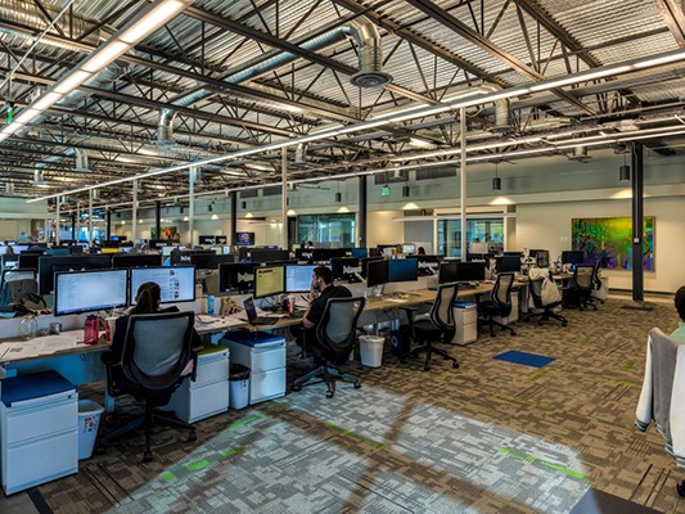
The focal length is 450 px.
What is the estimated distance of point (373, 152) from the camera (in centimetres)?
1190

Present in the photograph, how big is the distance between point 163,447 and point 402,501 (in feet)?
5.48

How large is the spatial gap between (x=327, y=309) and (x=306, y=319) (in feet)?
0.88

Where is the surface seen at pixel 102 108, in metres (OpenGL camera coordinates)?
(-4.26, 2.63, -7.76)

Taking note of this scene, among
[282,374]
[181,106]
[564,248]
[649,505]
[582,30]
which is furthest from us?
[564,248]

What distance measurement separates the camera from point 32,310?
11.9 feet

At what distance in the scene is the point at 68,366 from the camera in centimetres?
354

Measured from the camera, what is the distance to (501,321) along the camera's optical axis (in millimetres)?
7611

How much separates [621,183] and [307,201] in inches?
427

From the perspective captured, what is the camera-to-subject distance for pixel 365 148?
35.1 feet

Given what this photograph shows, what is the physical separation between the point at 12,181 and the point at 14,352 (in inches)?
681

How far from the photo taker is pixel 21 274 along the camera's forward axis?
5143mm

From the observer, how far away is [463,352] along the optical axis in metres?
5.77

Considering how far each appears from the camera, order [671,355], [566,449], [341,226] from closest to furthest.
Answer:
1. [671,355]
2. [566,449]
3. [341,226]

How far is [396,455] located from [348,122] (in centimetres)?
579

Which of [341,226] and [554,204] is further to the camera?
[341,226]

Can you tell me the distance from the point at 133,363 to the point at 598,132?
9730 millimetres

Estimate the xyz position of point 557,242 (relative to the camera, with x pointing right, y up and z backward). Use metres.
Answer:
(5.95, 0.41, -12.59)

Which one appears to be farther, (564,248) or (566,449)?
(564,248)

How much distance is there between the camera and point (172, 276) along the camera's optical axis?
393 centimetres

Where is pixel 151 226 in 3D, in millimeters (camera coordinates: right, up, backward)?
(-11713, 1850, -26879)

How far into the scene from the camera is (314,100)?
7.40 m

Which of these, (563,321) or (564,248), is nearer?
(563,321)
